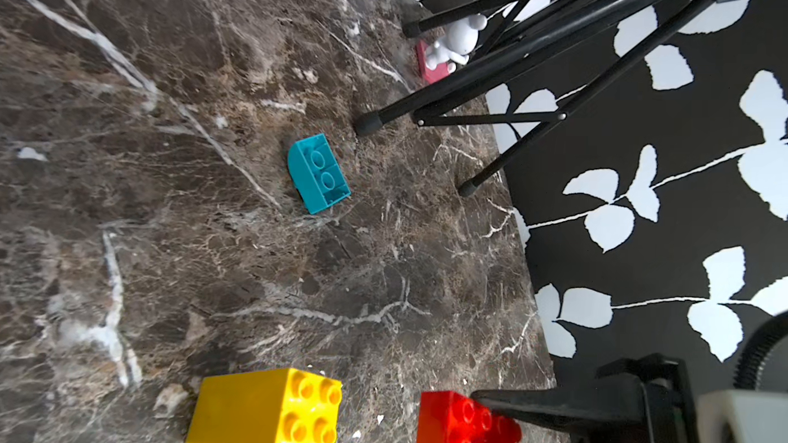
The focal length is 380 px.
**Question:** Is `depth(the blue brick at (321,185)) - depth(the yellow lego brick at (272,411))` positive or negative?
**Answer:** positive

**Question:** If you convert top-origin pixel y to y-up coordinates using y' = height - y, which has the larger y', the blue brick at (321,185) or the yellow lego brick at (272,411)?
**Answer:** the blue brick

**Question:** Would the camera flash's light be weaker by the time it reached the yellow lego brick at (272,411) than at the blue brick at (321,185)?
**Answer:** no

